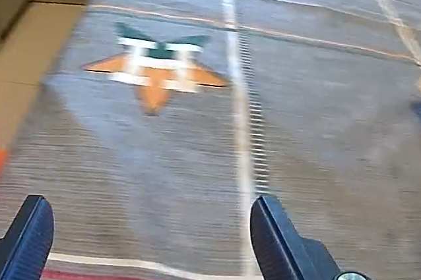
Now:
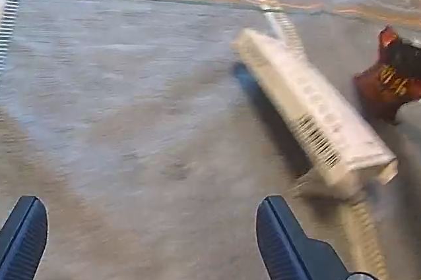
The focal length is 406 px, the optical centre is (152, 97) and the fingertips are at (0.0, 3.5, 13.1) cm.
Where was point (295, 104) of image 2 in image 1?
out of view
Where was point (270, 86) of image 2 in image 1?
out of view
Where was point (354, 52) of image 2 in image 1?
out of view
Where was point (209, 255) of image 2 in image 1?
out of view
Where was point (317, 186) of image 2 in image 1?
out of view
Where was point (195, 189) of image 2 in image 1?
[406, 185]
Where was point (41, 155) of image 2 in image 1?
[305, 154]
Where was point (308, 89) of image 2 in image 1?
out of view
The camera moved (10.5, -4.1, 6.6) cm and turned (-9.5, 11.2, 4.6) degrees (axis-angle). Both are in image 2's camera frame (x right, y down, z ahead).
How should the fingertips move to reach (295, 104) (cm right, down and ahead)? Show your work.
In image 1: out of view, so can't triangulate
Estimated depth ≈ 20.7 cm
Right of the camera ≈ 7.6 cm
Down from the camera ≈ 0.4 cm
Offset = (right, down, depth) - fingertips = (7.6, 0.4, 20.7) - (0.0, 3.5, 13.1) = (7.6, -3.1, 7.6) cm
Between the fingers? no
